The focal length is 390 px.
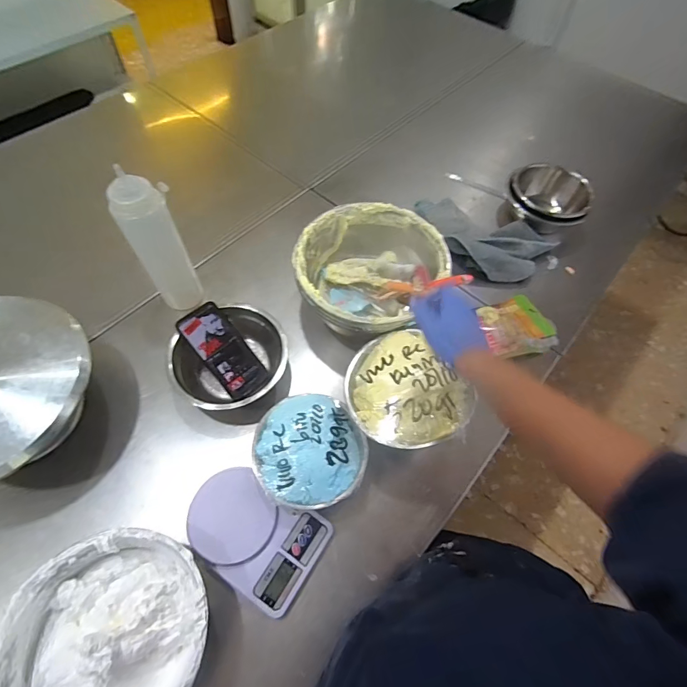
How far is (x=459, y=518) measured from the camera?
125.1cm

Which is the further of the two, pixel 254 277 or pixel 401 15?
pixel 401 15

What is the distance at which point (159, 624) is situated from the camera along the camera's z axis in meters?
0.467

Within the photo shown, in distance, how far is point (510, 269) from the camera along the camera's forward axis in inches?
31.31

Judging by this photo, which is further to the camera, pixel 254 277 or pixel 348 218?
pixel 254 277

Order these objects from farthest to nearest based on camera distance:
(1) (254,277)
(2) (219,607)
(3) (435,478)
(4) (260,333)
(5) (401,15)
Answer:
(5) (401,15)
(1) (254,277)
(4) (260,333)
(3) (435,478)
(2) (219,607)

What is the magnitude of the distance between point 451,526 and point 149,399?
0.996 m

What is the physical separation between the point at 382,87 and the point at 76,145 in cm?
166.2

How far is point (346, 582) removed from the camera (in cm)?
54.7

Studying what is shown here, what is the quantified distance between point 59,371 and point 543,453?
63.5 centimetres

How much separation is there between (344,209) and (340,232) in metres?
0.044

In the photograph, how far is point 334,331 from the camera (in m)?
0.750

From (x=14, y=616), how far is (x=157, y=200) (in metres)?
0.559

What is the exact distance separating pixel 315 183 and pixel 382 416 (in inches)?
24.71

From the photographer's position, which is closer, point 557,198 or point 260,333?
point 260,333

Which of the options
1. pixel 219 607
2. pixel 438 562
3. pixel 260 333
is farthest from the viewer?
pixel 260 333

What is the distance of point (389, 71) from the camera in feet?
6.800

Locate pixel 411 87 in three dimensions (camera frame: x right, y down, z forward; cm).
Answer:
(35.0, -131.4, 199.4)

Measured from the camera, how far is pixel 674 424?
149.1cm

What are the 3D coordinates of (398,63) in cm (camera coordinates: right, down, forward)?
(28.5, -144.2, 200.0)

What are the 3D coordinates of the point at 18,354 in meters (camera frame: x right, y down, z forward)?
(-0.469, 0.016, 0.559)

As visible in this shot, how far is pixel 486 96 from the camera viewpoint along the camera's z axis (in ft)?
4.715

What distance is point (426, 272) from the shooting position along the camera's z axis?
759 mm
